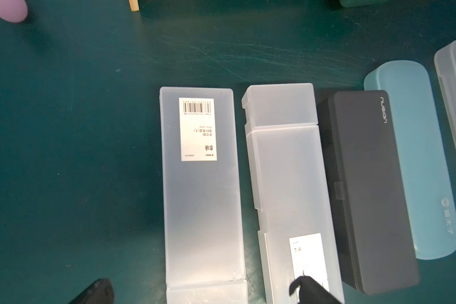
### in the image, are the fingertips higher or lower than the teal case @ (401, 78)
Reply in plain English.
The fingertips are lower in the image.

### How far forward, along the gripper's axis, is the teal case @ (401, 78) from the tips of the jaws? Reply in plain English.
The gripper's remaining advance to be level with the teal case @ (401, 78) is 17.8 cm.

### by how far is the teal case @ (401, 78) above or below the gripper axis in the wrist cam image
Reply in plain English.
Looking through the wrist camera, the vertical separation between the gripper's forward line and the teal case @ (401, 78) is 7.6 cm up.

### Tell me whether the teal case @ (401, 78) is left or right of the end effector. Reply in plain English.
The side of the gripper that the teal case @ (401, 78) is on is the right.

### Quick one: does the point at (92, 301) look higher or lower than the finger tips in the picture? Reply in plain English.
The point at (92, 301) is lower in the picture.

